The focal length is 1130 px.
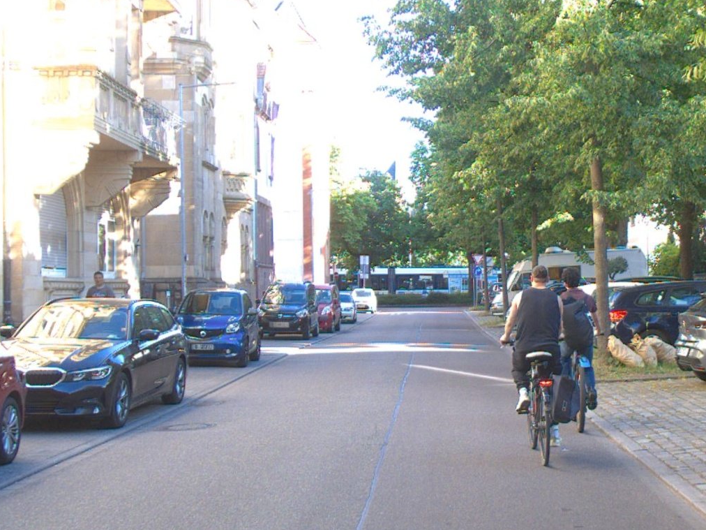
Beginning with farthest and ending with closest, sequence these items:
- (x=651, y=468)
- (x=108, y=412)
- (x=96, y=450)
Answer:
(x=108, y=412) > (x=96, y=450) > (x=651, y=468)

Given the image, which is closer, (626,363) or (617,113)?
(617,113)

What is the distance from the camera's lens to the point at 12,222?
67.5 ft

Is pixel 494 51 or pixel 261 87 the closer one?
pixel 494 51

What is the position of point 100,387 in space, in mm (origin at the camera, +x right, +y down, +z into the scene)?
(-2908, 1348, 13352)

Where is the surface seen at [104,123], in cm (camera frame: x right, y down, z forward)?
(-460, -251, 2157)

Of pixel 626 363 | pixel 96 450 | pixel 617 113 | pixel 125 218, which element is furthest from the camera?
pixel 125 218

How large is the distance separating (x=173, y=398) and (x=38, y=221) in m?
6.41

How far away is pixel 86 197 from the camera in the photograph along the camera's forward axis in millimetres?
24095

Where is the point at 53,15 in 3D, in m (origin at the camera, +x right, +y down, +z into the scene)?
(-6.35, -5.06, 24.77)

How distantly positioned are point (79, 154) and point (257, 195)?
1074 inches

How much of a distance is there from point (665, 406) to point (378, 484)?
21.2 ft

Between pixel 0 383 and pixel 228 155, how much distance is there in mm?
30278

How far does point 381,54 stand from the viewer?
19.8m

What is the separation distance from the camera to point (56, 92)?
69.4ft

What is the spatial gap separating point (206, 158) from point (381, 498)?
29.8 m

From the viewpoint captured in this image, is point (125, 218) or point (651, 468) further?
point (125, 218)

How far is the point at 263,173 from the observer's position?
50.6m

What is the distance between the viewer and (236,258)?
43.0 meters

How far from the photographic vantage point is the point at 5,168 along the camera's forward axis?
20512mm

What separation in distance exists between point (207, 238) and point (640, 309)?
1920 centimetres

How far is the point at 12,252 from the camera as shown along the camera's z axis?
2052cm

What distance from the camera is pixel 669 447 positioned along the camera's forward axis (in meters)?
10.9
